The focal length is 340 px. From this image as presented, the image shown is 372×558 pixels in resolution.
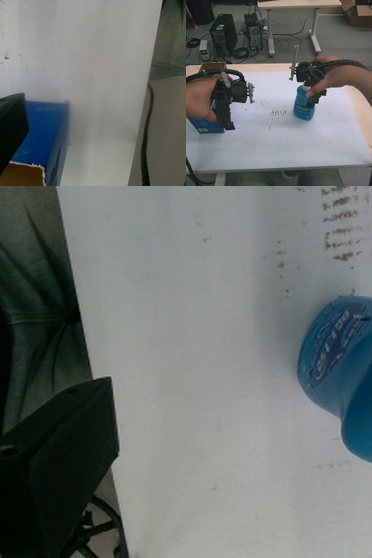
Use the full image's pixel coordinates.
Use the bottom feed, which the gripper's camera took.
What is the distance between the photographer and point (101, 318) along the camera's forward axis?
1.043 ft

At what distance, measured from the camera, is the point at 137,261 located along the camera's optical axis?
30.3 centimetres

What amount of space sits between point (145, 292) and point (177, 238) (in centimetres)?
5.5

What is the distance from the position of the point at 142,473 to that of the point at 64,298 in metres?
0.263

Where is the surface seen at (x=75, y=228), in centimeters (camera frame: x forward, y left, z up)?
(30.6, 9.3, 12.3)

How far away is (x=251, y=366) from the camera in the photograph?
0.304 meters

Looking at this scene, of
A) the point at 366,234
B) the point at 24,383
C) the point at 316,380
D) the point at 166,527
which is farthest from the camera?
the point at 24,383

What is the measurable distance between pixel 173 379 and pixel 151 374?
21 millimetres

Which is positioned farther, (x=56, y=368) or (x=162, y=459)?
(x=56, y=368)

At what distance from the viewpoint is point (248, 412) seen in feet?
1.029

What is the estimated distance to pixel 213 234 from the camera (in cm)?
28.7

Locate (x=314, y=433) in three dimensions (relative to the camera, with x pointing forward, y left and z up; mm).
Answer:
(307, -122, -59)

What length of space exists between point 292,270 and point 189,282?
0.295ft

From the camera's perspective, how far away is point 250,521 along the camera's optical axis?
33.6cm

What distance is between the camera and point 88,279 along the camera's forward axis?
1.026ft

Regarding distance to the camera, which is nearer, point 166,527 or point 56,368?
point 166,527

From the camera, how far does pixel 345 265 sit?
273 millimetres
